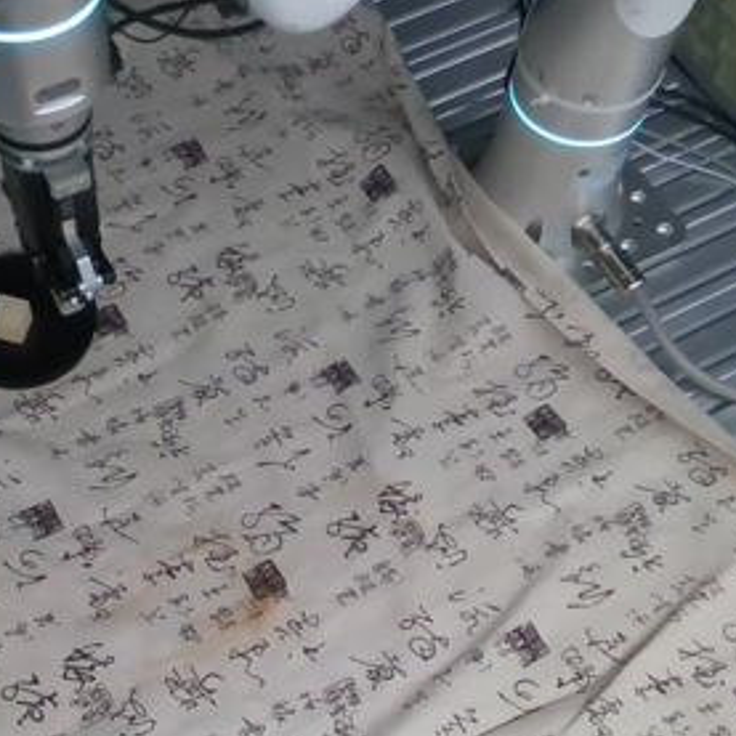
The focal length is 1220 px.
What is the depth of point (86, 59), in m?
0.725
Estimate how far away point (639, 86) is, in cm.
102.6
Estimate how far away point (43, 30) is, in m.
0.688
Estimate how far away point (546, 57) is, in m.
1.024
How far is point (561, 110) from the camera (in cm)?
105.2
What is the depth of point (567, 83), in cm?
102.6
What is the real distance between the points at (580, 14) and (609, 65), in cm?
5.1
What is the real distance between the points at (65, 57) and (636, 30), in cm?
48.9
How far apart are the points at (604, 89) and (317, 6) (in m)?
0.451
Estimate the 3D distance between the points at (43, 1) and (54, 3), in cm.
0.7
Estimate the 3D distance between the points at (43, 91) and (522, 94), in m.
0.514
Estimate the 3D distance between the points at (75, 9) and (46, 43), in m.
0.026
